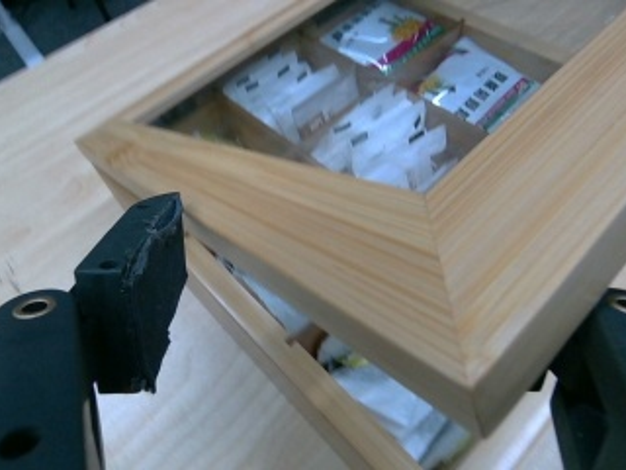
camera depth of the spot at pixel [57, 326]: 0.065 metres.
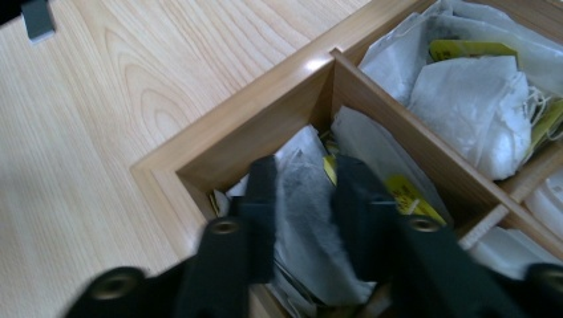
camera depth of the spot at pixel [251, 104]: 0.096 metres.
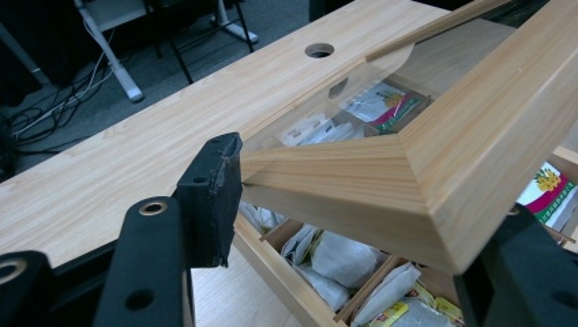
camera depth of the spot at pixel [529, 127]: 0.067 metres.
